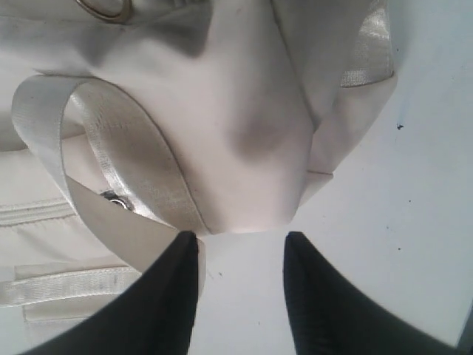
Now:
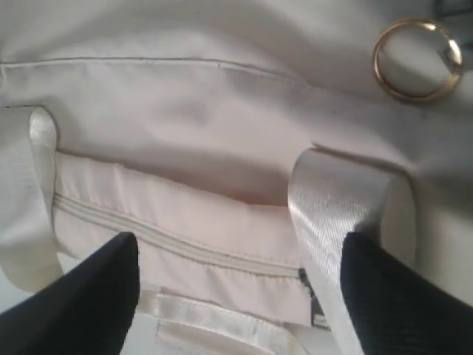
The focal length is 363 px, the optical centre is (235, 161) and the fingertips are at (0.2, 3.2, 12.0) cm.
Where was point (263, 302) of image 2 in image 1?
[88, 244]
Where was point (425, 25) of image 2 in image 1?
out of view
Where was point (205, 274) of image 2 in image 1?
[19, 236]
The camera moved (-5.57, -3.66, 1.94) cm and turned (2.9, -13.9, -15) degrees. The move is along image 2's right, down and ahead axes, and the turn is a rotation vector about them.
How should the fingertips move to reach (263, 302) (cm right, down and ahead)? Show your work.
Match in image 1: (88, 244)
Lens distortion: small
Corrected for the turn = (88, 244) rotated by (-2.9, 13.9, 15) degrees = (164, 229)
Parallax in x = 164 − 263 = -99 px
Pixels from centre = 164 − 235 = -71 px
Depth = (focal length × move right − pixels from centre × move ahead) / parallax = (363 × (-5.57) − (-71) × 1.94) / (-99) = (-2021.91 − (-137.74)) / (-99) = -1884.17 / (-99) = 19.0 cm
Right of the camera = (x − centre x) × depth / focal length = (263 − 235) × 19.0 / 363 = 1.5 cm
Down from the camera = (y − centre y) × depth / focal length = (302 − 161) × 19.0 / 363 = 7.4 cm
Offset = (right, down, depth) − fingertips = (1.5, 7.4, 19.0) − (0.2, 3.2, 12.0) = (1.3, 4.2, 7.0) cm
Would the fingertips close on that exact spot? no
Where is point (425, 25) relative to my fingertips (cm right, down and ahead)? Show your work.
Match in image 1: out of view, so can't triangulate
Depth by eye ≈ 12.9 cm
Right of the camera = (x − centre x) × depth / focal length = (425 − 235) × 12.9 / 363 = 6.8 cm
Down from the camera = (y − centre y) × depth / focal length = (25 − 161) × 12.9 / 363 = -4.8 cm
Offset = (right, down, depth) − fingertips = (6.8, -4.8, 12.9) − (0.2, 3.2, 12.0) = (6.6, -8.0, 0.9) cm
Would the fingertips close on that exact spot? no
